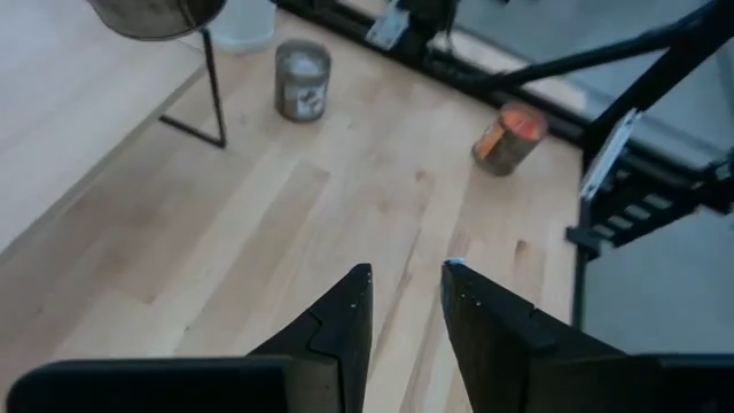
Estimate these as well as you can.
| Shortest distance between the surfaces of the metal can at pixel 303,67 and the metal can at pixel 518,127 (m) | 0.24 |
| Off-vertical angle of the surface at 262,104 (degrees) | 90 |
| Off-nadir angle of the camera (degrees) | 33 |
